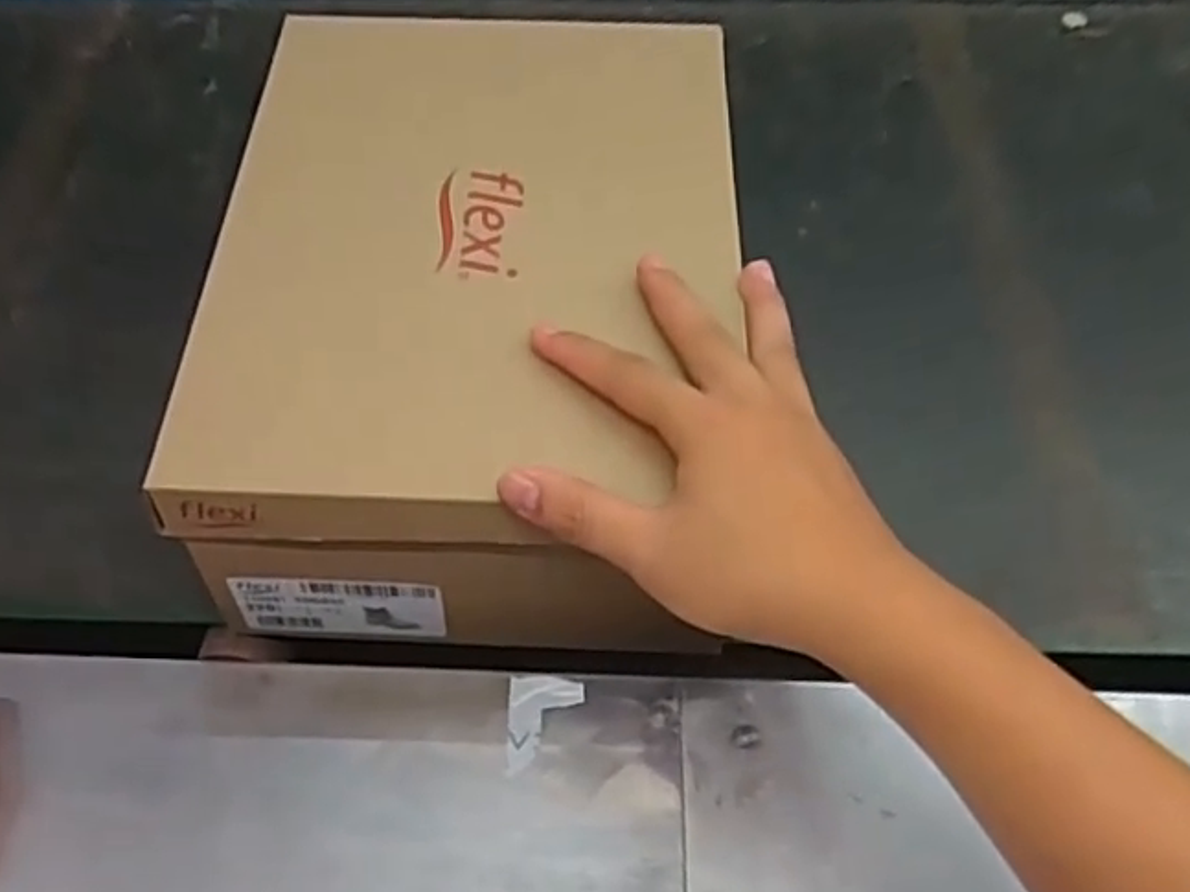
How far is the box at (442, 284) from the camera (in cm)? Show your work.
Opposite edges: (442, 18), (442, 642)
True size: about 33.3 cm
Size in pixels = 642 - 18 = 624 px
Focal length: about 1040 px
Depth = focal length * true size / size in pixels = 1040 * 33.3 / 624 = 55.5 cm
